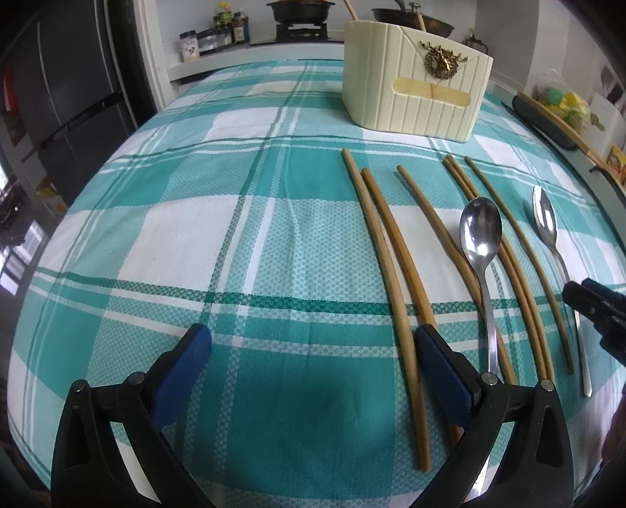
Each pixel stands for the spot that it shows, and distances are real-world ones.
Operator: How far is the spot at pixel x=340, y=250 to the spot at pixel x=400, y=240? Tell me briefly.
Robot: Somewhere around 1.5 in.
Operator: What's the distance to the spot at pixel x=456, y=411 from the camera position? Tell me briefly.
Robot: It's 2.4 in away.
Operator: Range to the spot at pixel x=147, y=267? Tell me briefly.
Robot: Maybe 5.2 in.
